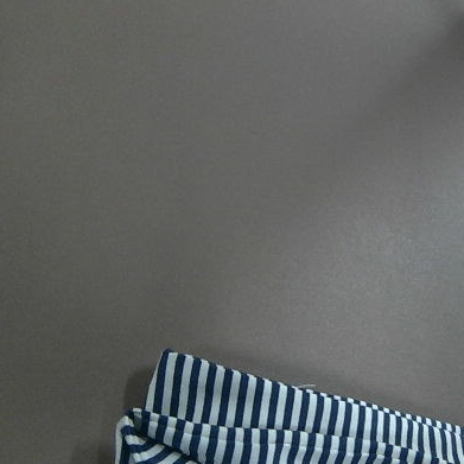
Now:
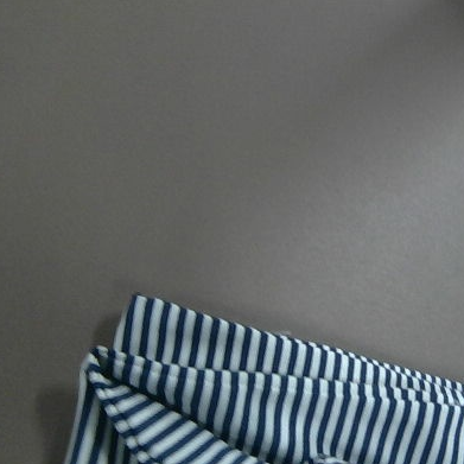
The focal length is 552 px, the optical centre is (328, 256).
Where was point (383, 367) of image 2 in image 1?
[405, 417]
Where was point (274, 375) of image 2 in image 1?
[302, 432]
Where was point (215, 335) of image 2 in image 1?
[244, 390]
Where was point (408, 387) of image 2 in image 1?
[429, 439]
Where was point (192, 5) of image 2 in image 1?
[212, 55]
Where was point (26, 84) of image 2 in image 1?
[54, 141]
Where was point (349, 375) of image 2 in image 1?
[373, 430]
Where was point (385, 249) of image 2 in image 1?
[401, 294]
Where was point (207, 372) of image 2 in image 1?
[237, 430]
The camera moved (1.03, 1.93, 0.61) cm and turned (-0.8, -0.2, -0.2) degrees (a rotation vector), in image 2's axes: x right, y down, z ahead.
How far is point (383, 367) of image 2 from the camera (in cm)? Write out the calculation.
Same point in image 1: (405, 417)
Lens distortion: small
Without the rotation = (405, 417) rotated by (0.8, 0.2, 0.2) degrees = (406, 409)
Shift in y = 409 - 367 = 42 px
Pixels from centre = 409 - 256 = 153 px
Depth = (focal length × move down - pixels from centre × move ahead) / shift = (552 × 1.93 - 153 × 0.61) / 42 = (1065.36 - 93.33) / 42 = 972.03 / 42 = 23.1 cm
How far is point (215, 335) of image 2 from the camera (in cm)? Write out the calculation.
Same point in image 1: (244, 390)
Lens distortion: small
Without the rotation = (244, 390) rotated by (0.8, 0.2, 0.2) degrees = (246, 382)
Shift in y = 382 - 335 = 47 px
Pixels from centre = 382 - 256 = 126 px
Depth = (focal length × move down - pixels from centre × move ahead) / shift = (552 × 1.93 - 126 × 0.61) / 47 = (1065.36 - 76.86) / 47 = 988.5 / 47 = 21.0 cm
